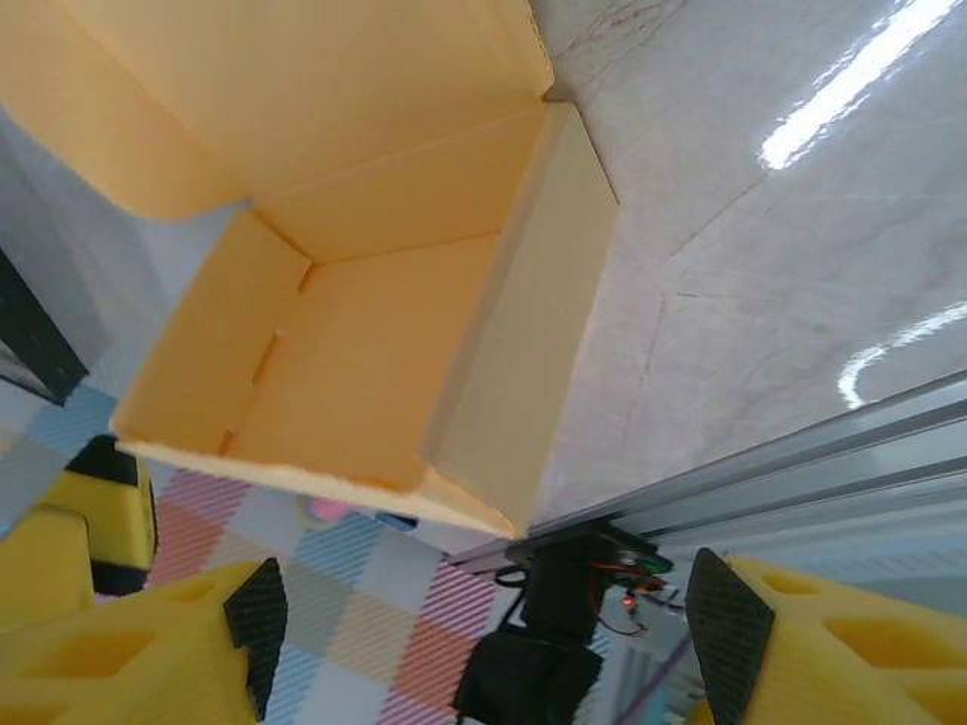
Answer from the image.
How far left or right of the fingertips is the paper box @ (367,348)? Measured left/right from the fingertips, the paper box @ (367,348) sits 42 millimeters left.
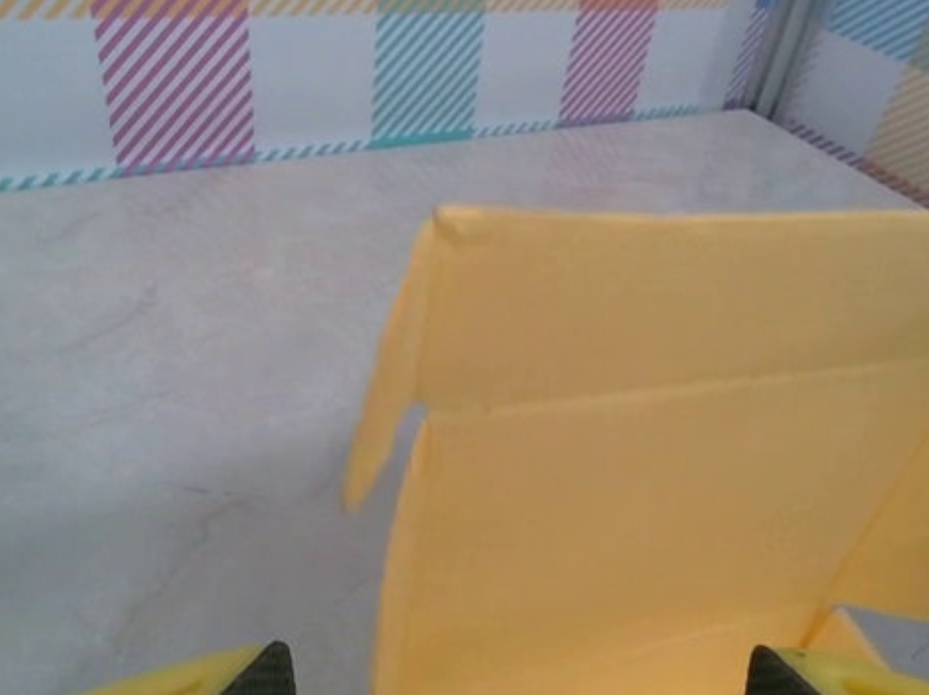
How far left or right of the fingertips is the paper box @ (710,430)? Measured left/right from the fingertips, the paper box @ (710,430) sits 40 millimeters right.
